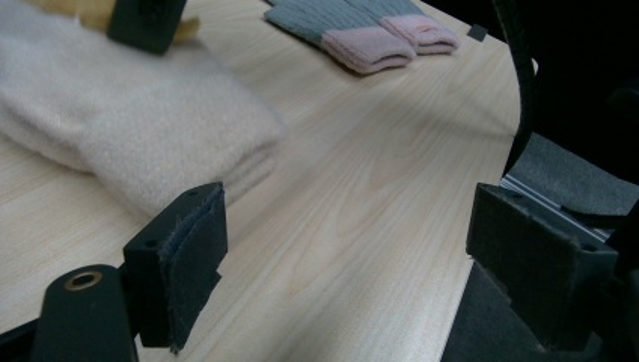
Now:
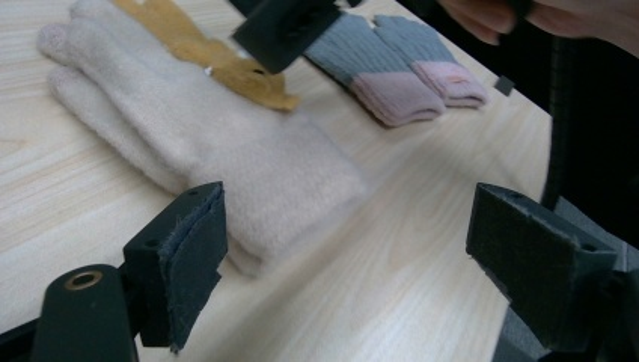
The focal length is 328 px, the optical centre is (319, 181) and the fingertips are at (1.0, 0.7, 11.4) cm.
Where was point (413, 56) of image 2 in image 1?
[381, 14]
